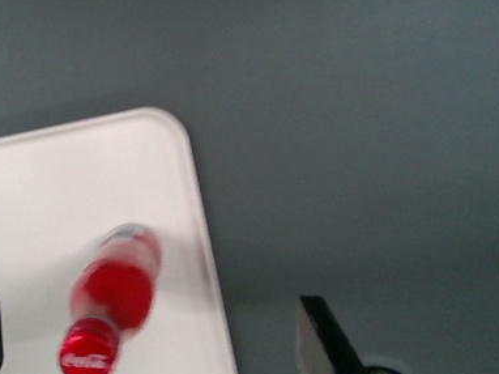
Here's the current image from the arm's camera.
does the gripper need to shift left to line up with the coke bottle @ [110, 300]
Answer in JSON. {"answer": true}
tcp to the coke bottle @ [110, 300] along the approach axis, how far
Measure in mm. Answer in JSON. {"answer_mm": 106}
